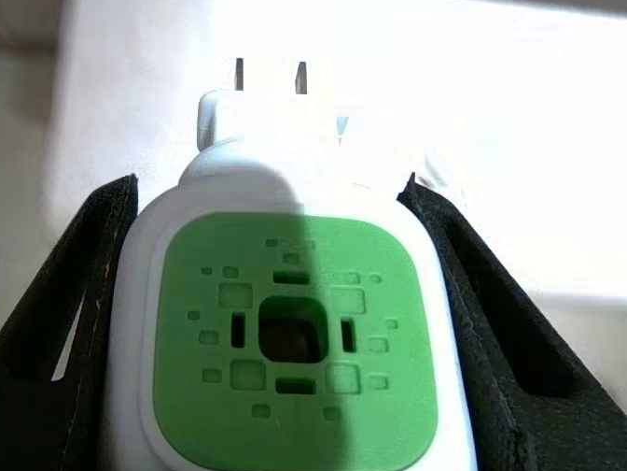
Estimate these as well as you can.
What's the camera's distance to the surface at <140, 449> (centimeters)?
7.9 centimeters

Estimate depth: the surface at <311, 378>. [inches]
3.3 inches

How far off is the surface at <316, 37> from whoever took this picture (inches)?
17.1 inches

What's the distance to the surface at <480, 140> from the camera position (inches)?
17.9 inches

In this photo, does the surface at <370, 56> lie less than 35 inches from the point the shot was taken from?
Yes

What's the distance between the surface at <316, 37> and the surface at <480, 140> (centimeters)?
13.7 centimeters

